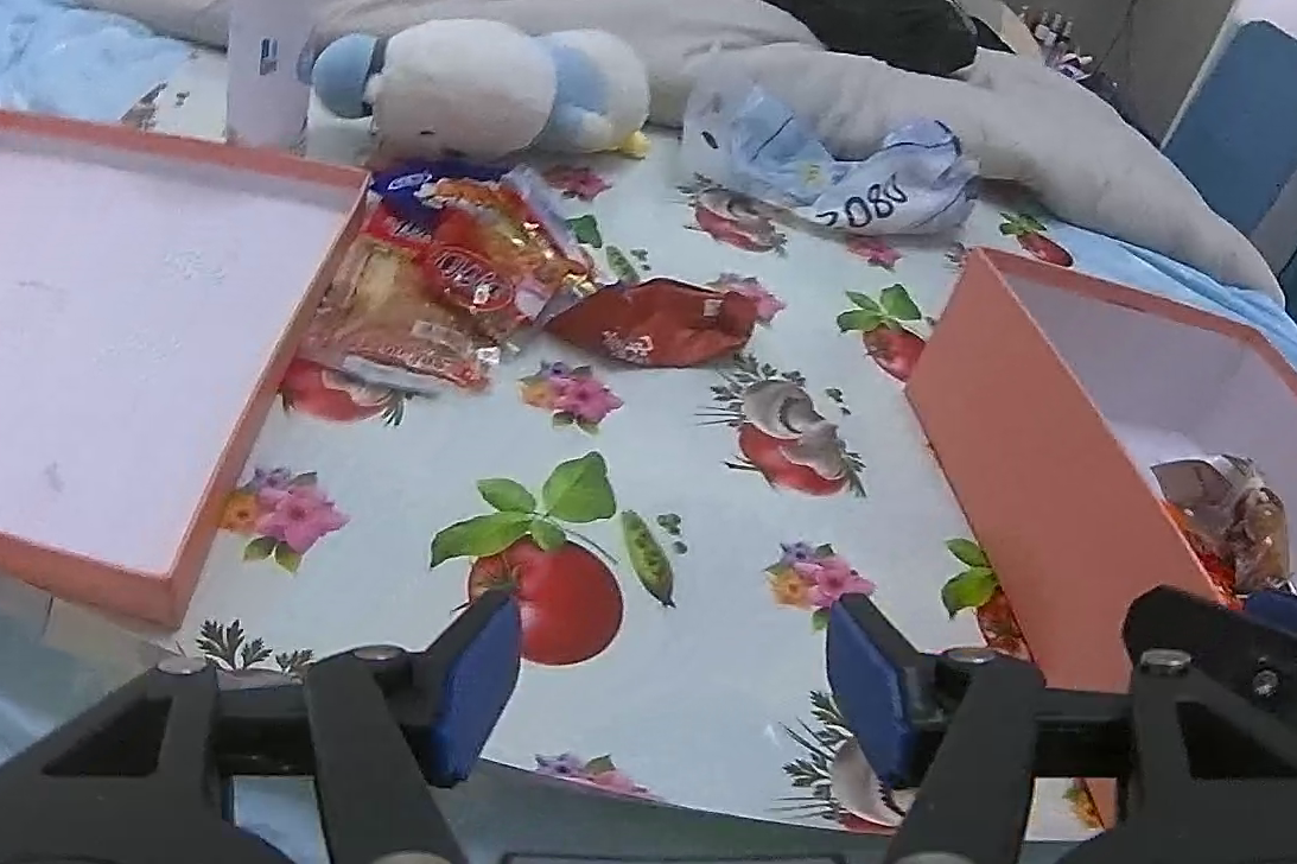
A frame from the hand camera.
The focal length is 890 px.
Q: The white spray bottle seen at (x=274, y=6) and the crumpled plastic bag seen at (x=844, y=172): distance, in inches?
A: About 19.4 inches.
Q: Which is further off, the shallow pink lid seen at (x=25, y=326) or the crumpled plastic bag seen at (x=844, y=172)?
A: The crumpled plastic bag.
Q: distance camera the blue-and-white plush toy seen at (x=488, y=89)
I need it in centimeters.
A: About 58.1 centimeters.
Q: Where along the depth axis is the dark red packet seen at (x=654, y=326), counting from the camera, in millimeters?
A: About 541 millimeters.
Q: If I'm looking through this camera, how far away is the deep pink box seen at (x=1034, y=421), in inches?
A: About 18.0 inches.
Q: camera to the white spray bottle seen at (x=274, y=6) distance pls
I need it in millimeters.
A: About 471 millimeters.
